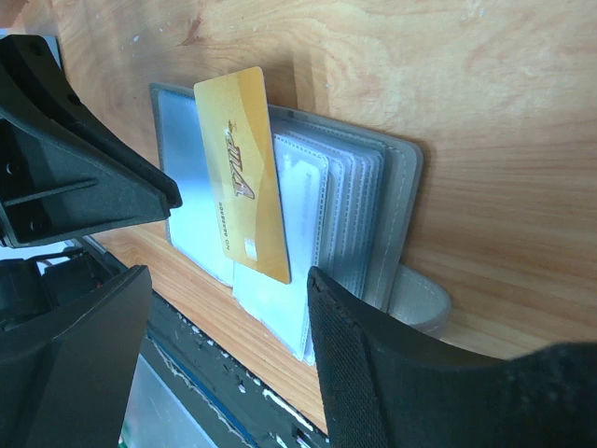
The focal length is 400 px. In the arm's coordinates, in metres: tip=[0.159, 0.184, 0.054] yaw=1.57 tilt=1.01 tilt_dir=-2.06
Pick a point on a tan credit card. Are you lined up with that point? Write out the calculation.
Tan credit card: at (229, 95)
Spot straight below the gripper: (279, 253)
Offset right in the picture ≈ -0.032 m
Offset up in the picture ≈ 0.058 m
Picture right, in the arm's axes = (cos(yaw), sin(yaw)) = (cos(1.57), sin(1.57)) = (0.001, 1.000)
Picture up, in the arm's axes = (-sin(yaw), cos(yaw)) = (-1.000, 0.001)
Move = offset right × picture right + offset up × picture up = -0.032 × (0.001, 1.000) + 0.058 × (-1.000, 0.001) = (-0.058, -0.032) m
New position = tip + move = (0.159, 0.184) + (-0.058, -0.032) = (0.101, 0.152) m
Length of the move = √((-0.058)² + (-0.032)²) = 0.066 m
Lined up (within 0.02 m)? 0.066 ≥ 0.02, so no
